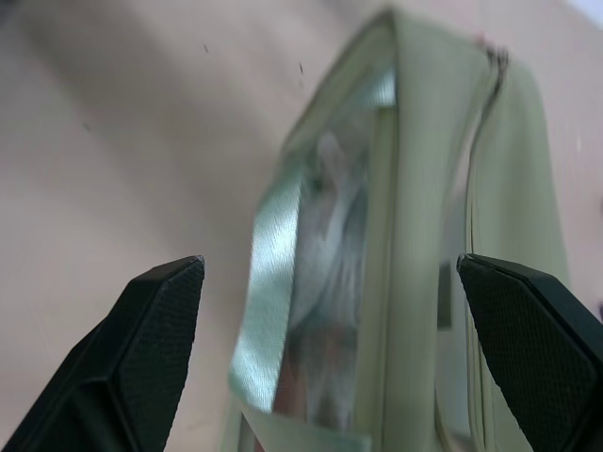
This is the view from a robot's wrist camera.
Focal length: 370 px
viewer distance to the pouch @ (x=415, y=236): 9.9 cm
front-most of the spot at (x=408, y=88), the spot at (x=116, y=349): the spot at (x=116, y=349)
the spot at (x=404, y=402) depth (from camera): 9.0 cm
